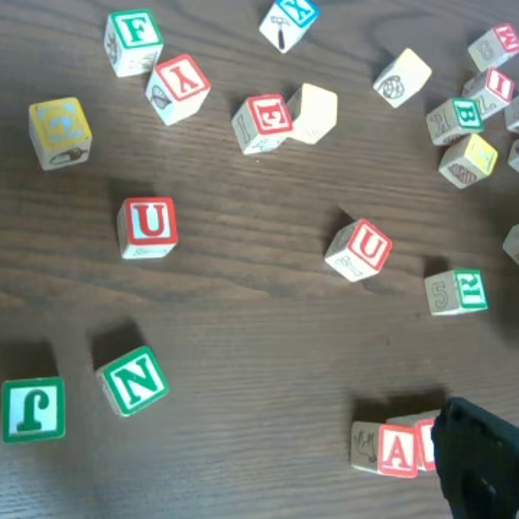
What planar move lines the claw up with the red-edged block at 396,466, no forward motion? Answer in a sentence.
Getting the TCP in line with the red-edged block at 396,466 takes 4.9 inches to the right and 6.9 inches down.
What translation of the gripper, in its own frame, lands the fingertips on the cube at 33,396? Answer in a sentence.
Move the gripper 3.4 inches to the left, 3.7 inches down and 4.4 inches forward.
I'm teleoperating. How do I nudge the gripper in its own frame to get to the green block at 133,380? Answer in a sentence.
Go 1.5 inches to the left, 3.9 inches down and 5.1 inches forward.
